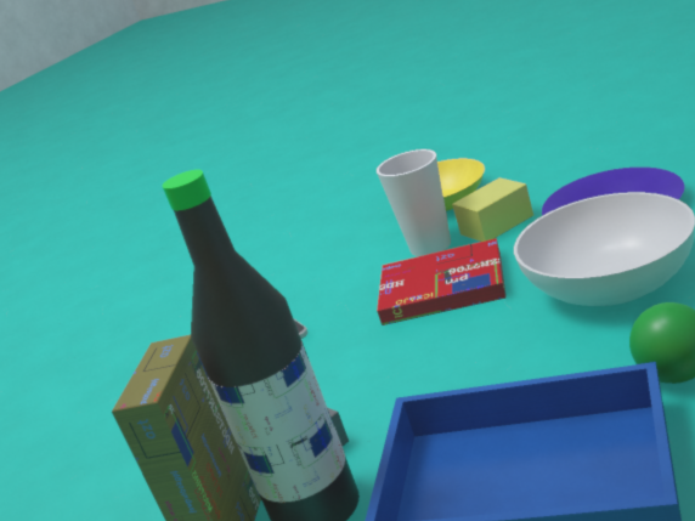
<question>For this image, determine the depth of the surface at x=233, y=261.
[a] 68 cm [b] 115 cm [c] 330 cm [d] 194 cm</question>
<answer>[a]</answer>
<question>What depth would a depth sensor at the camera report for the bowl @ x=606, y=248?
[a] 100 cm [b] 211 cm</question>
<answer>[a]</answer>
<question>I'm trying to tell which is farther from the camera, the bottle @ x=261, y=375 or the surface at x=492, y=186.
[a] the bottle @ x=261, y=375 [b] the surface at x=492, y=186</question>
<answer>[b]</answer>
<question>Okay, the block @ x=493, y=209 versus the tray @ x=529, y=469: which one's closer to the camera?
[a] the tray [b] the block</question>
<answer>[a]</answer>
